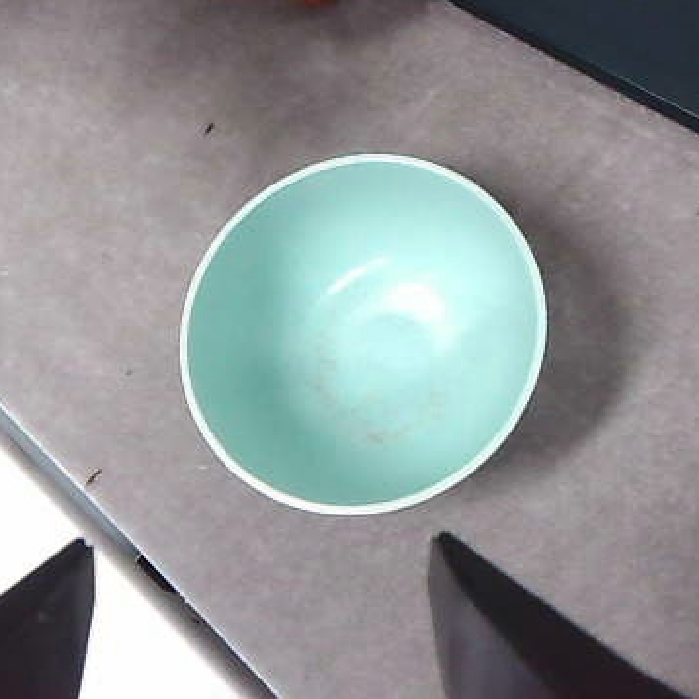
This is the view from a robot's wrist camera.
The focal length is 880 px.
camera depth of the teal bowl at column 366, row 313: 33.7 centimetres
side shift to align with the teal bowl at column 366, row 313: 4.1 centimetres to the right
